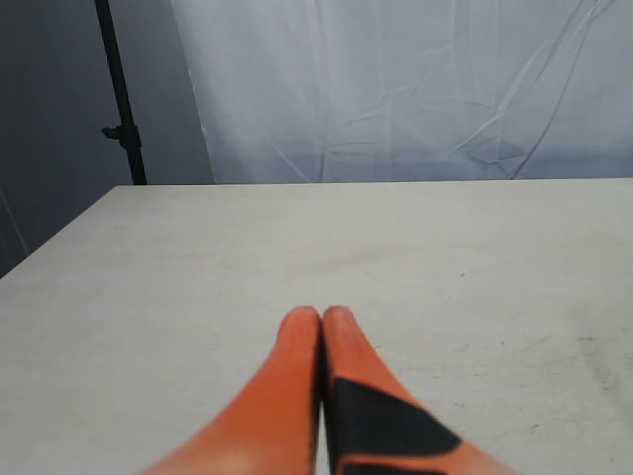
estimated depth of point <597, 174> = 73 centimetres
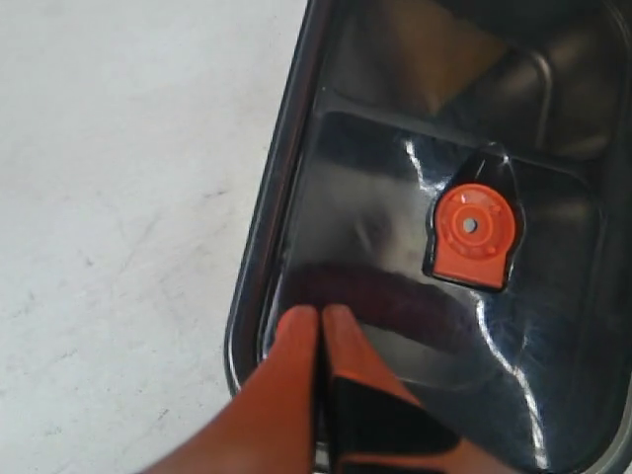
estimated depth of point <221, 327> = 23 centimetres
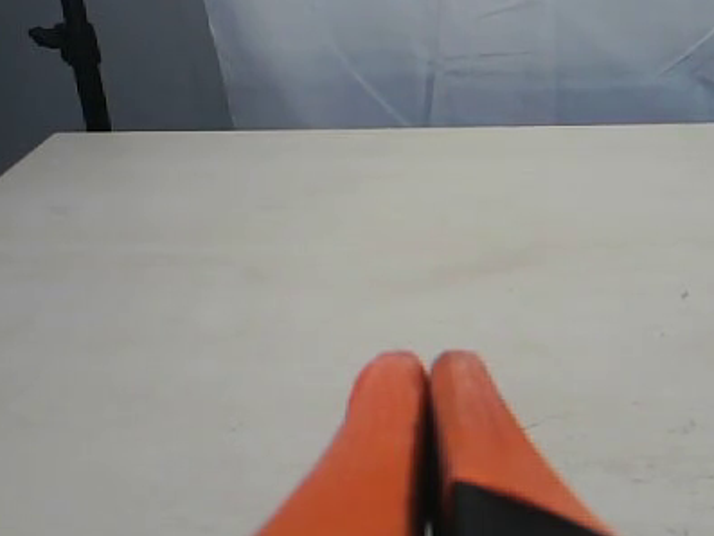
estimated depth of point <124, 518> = 39 centimetres
